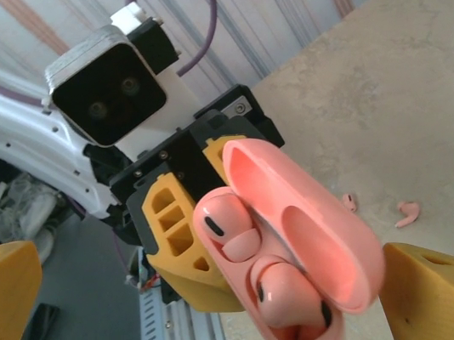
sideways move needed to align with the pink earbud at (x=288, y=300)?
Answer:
right: 2.1 cm
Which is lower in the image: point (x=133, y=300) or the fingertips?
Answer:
point (x=133, y=300)
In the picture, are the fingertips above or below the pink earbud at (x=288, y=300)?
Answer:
above
